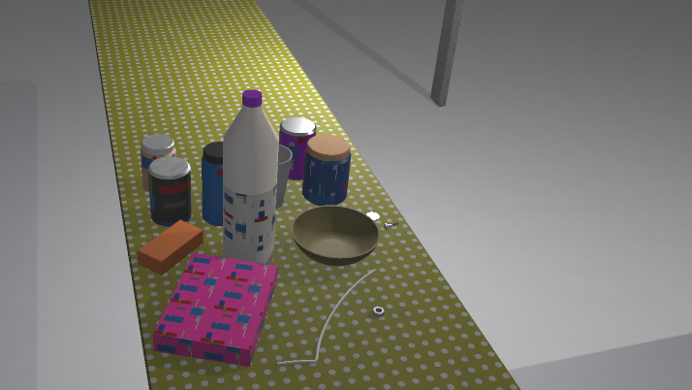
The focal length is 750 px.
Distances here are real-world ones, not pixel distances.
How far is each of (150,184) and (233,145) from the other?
9.66 inches

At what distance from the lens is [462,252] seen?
8.439 ft

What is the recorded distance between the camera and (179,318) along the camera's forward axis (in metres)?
1.118

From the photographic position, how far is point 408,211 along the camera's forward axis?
2749 mm

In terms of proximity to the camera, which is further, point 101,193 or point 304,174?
point 101,193

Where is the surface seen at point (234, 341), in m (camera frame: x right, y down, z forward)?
(-0.162, 0.212, 1.088)

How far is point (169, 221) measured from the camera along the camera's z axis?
1.348 m

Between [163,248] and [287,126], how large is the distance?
1.228ft

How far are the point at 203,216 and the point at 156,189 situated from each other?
10.7 centimetres

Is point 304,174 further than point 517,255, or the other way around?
point 517,255

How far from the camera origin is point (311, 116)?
177.0 centimetres

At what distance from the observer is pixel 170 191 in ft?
4.309

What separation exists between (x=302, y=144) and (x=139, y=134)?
39.7cm

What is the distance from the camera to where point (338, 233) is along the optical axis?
1379mm

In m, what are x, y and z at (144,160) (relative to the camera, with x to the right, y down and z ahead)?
(-0.377, -0.065, 1.402)

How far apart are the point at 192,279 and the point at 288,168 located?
0.308m

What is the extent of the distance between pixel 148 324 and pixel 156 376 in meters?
0.109

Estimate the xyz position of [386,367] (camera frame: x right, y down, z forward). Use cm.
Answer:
(5.9, 25.5, 112.3)

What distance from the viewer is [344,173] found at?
1431mm

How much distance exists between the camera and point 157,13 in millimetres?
2247
